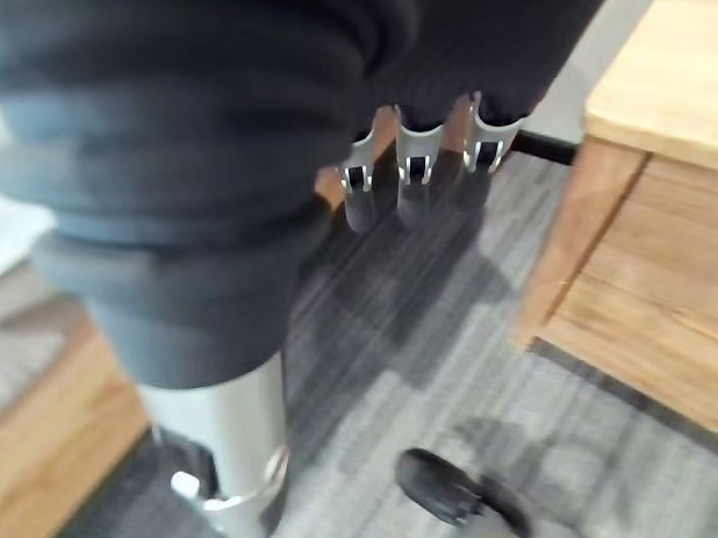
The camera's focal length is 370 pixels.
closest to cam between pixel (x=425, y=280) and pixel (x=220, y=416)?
Pixel (x=220, y=416).
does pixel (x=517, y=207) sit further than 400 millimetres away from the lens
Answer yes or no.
Yes.
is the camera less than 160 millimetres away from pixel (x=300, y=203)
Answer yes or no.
Yes.
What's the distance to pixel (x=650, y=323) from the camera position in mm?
470 millimetres.
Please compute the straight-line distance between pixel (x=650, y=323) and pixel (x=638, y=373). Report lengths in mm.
127 millimetres.
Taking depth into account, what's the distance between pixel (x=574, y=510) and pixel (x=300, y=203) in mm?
674 millimetres.
